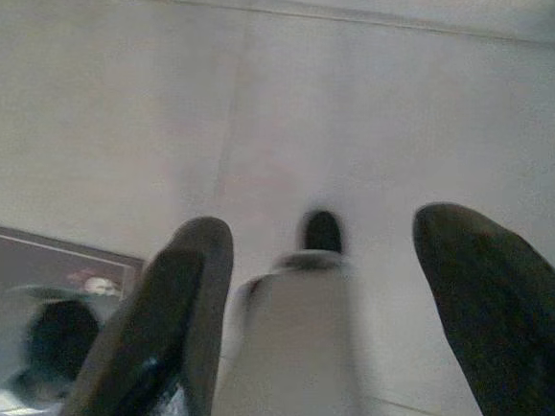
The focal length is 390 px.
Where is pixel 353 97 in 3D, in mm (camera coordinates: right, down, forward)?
(115, -170, 582)

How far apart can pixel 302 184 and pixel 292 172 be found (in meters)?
0.025

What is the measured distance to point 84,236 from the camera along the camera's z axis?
0.665m

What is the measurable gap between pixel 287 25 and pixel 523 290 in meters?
0.598

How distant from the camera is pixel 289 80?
0.592 metres

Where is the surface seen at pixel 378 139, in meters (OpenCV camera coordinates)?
(0.153, -0.105, 0.584)

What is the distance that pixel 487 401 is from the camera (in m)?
0.073

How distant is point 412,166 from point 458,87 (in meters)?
0.131

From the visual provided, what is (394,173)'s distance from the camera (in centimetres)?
58.7

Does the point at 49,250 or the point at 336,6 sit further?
the point at 49,250

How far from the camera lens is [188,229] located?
0.085 metres

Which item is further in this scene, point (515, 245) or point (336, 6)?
point (336, 6)

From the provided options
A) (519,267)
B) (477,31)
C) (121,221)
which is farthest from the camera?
(121,221)

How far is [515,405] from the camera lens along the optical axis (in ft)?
0.219

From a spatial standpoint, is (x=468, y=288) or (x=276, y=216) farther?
(x=276, y=216)

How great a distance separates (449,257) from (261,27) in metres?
0.589

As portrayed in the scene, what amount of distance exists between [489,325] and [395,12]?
592 mm

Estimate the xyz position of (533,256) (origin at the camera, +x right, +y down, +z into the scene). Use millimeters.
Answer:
(46, 9, 69)

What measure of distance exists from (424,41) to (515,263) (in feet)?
1.894

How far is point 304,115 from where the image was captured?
1.952ft

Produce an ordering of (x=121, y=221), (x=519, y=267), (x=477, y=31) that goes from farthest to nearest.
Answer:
(x=121, y=221) → (x=477, y=31) → (x=519, y=267)

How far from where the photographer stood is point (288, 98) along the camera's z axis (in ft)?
1.954

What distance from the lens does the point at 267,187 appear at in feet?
2.015
